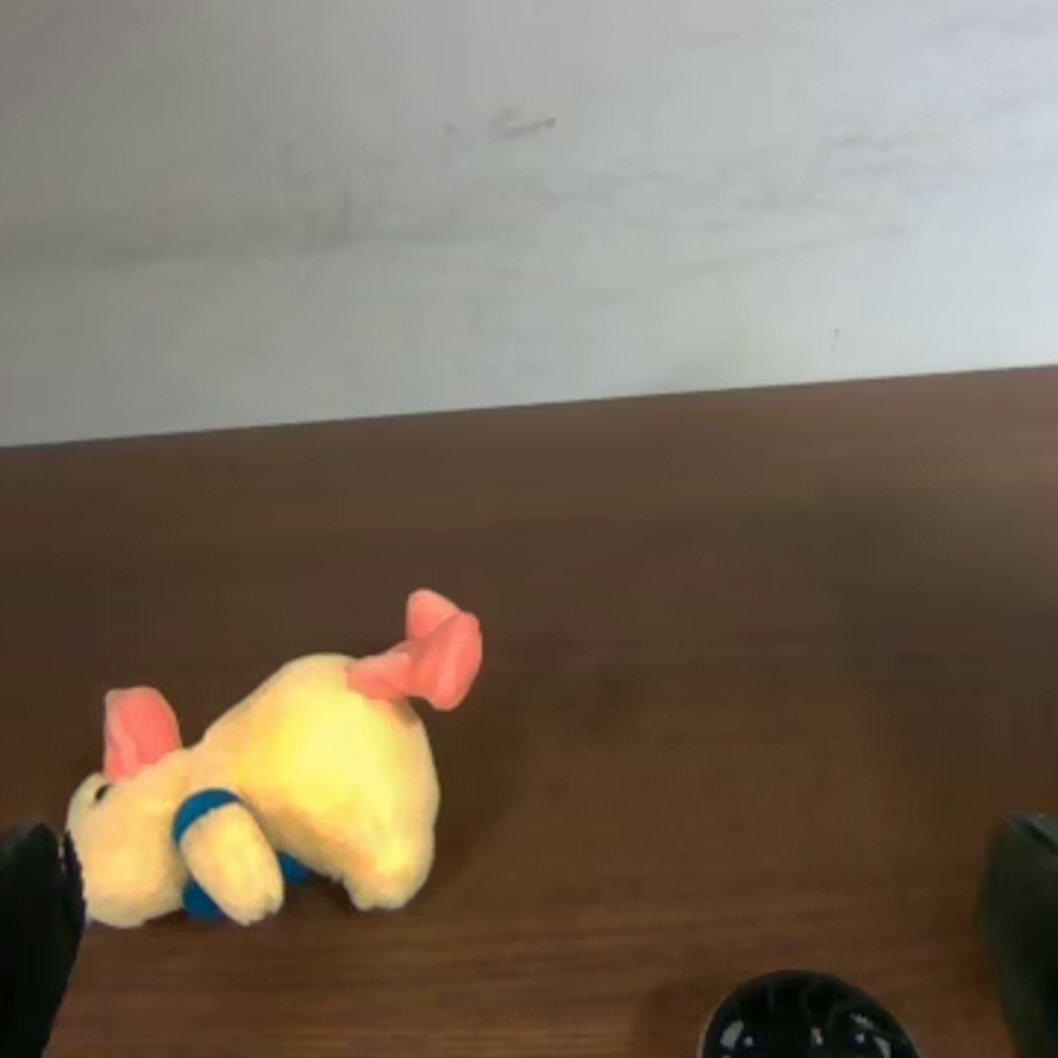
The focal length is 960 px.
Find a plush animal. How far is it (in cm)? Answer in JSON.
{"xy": [301, 794], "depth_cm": 28.3}
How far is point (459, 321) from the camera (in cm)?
59.8
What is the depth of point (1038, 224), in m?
0.556
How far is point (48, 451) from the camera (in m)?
0.642
